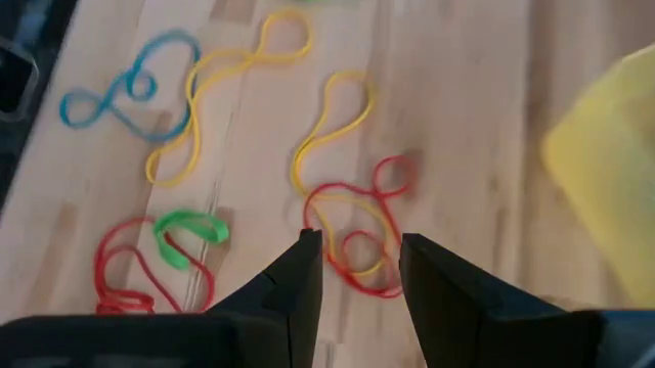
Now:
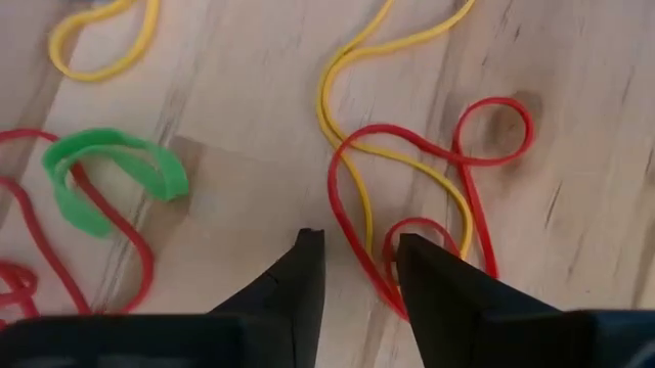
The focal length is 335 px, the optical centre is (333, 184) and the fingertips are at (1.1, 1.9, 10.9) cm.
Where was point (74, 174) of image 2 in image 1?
[165, 238]
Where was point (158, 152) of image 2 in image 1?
[209, 217]
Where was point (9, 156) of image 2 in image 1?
[130, 234]
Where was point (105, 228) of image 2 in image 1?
[186, 264]
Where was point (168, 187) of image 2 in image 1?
[218, 235]
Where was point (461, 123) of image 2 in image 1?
[375, 173]
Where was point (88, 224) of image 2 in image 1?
[177, 262]
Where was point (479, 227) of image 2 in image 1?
[395, 233]
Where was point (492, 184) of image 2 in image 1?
[401, 207]
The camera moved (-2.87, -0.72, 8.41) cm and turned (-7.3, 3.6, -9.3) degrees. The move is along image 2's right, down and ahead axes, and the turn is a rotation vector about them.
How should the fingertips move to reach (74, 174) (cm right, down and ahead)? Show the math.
Match in image 1: (165, 238)
Lens distortion: small
Without the rotation = (165, 238) rotated by (7.3, -3.6, 9.3) degrees = (136, 166)
Disparity in x = 136 - 74 = 62 px
Pixels from centre = 136 - 333 = -197 px
Depth = (focal length × move right - pixels from centre × move ahead) / disparity = (335 × (-2.87) - (-197) × 8.41) / 62 = (-961.45 - (-1656.77)) / 62 = 695.32 / 62 = 11.2 cm
Right of the camera ≈ -8.8 cm
Down from the camera ≈ -0.4 cm
Offset = (right, down, depth) - fingertips = (-8.8, -0.4, 11.2) - (1.1, 1.9, 10.9) = (-9.9, -2.3, 0.3) cm
Between the fingers? no
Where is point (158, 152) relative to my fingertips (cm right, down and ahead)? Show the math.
Match in image 1: (209, 217)
Lens distortion: small
Without the rotation = (209, 217) rotated by (7.3, -3.6, 9.3) degrees = (184, 152)
Disparity in x = 184 - 158 = 26 px
Pixels from centre = 184 - 333 = -149 px
Depth = (focal length × move right - pixels from centre × move ahead) / disparity = (335 × (-2.87) - (-149) × 8.41) / 26 = (-961.45 - (-1253.09)) / 26 = 291.64 / 26 = 11.2 cm
Right of the camera = (x - centre x) × depth / focal length = (158 - 333) × 11.2 / 335 = -5.9 cm
Down from the camera = (y - centre y) × depth / focal length = (152 - 184) × 11.2 / 335 = -1.1 cm
Offset = (right, down, depth) - fingertips = (-5.9, -1.1, 11.2) - (1.1, 1.9, 10.9) = (-7.0, -3.0, 0.3) cm
Between the fingers? no
